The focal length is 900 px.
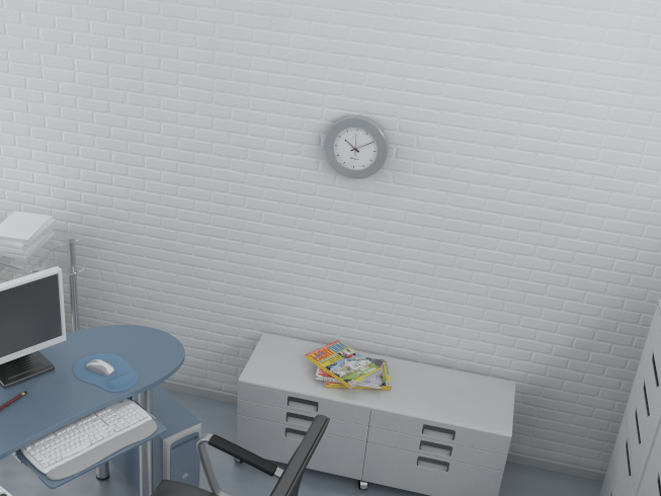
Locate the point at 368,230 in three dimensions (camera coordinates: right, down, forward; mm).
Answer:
(175, -80, 4101)

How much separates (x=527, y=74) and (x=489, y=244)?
77cm

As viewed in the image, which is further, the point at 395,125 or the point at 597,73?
the point at 395,125

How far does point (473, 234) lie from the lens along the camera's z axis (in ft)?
13.1

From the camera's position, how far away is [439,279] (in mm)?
4131

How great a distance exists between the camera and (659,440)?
10.5 feet

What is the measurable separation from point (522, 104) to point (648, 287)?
988 mm

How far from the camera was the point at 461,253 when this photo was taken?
13.3 feet

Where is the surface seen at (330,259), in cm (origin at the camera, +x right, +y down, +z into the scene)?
(0, 5, 421)

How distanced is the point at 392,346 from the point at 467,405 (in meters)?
0.50

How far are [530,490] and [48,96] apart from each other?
2.93m

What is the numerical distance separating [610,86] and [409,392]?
1.57 metres

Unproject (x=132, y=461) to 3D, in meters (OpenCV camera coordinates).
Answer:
(-0.90, 0.96, 4.01)

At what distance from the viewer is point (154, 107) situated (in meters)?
4.07

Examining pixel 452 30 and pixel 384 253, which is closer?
pixel 452 30

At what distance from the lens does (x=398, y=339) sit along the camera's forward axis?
170 inches

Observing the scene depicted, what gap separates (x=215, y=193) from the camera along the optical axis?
419cm

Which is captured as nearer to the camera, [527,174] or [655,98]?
[655,98]

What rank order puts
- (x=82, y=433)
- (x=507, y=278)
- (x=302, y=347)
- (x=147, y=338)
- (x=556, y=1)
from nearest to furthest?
(x=82, y=433) < (x=556, y=1) < (x=147, y=338) < (x=507, y=278) < (x=302, y=347)

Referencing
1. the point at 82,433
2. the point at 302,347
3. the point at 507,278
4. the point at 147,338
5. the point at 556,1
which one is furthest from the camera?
the point at 302,347

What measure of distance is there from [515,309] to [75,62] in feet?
7.53

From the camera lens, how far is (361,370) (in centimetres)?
408

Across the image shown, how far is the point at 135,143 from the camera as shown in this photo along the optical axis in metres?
4.17
